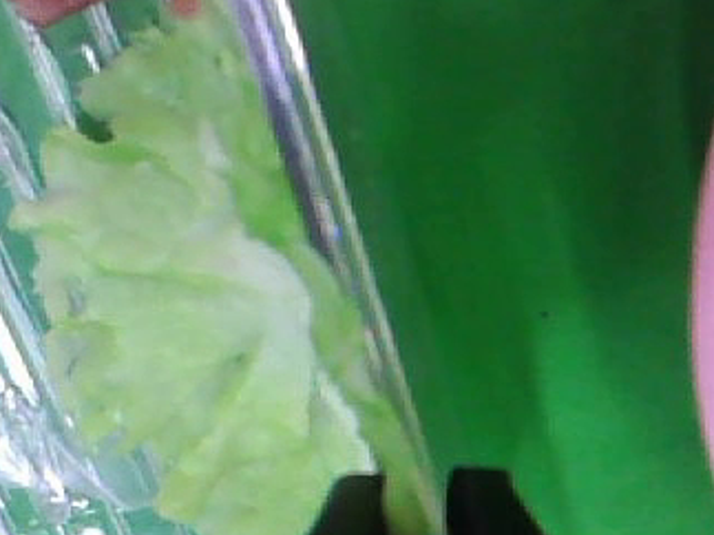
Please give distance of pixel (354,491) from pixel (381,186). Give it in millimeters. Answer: 62 millimetres or so.
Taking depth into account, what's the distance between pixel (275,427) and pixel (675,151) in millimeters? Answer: Approximately 74 millimetres.
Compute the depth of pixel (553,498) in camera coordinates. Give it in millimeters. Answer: The camera is 181 millimetres from pixel (553,498).
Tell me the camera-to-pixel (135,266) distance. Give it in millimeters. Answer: It's about 166 millimetres away.
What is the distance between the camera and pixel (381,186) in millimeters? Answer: The camera is 161 millimetres from pixel (381,186).
